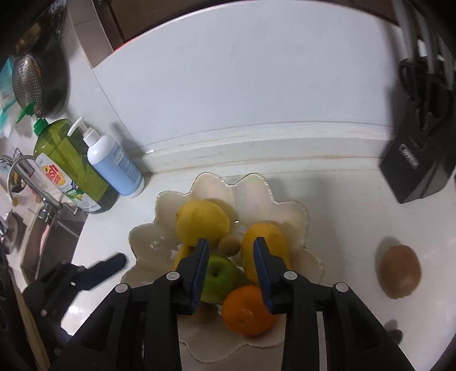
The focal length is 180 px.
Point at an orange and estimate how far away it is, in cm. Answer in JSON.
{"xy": [246, 316], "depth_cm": 11.4}
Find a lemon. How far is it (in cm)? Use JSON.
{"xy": [200, 218], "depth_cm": 17.3}
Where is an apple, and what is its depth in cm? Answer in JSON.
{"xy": [222, 278], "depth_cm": 14.5}
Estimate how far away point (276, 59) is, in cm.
16.2
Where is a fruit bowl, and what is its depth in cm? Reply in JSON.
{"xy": [247, 201], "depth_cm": 20.0}
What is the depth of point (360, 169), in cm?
23.2
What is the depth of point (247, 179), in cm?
19.2
